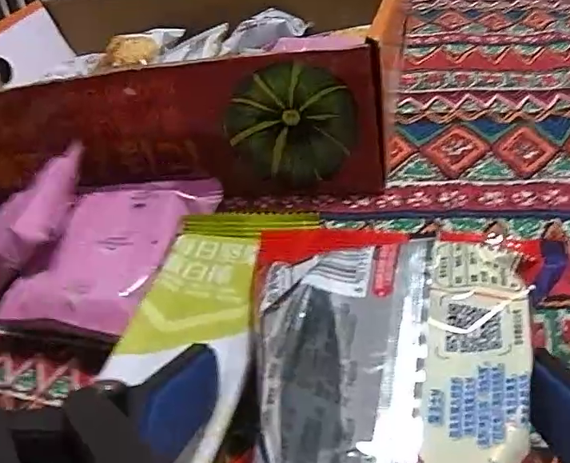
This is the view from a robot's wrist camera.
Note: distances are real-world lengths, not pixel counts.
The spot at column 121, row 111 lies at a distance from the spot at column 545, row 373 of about 214 millimeters.
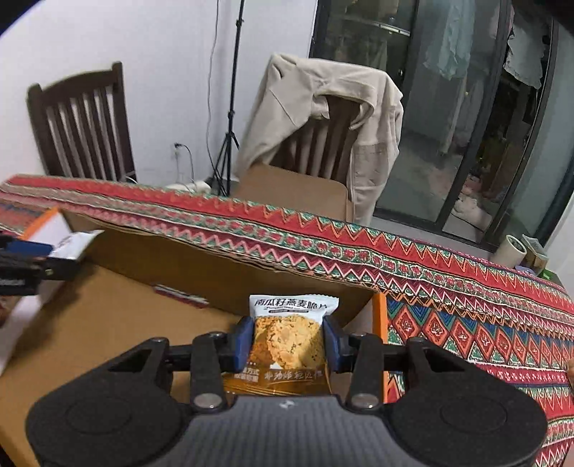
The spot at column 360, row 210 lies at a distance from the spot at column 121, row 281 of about 903 millimeters.
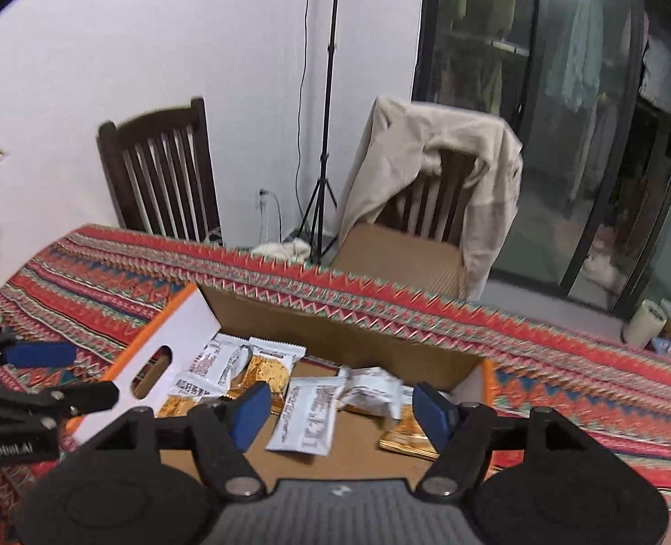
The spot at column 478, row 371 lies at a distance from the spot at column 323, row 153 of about 1490 millimeters.
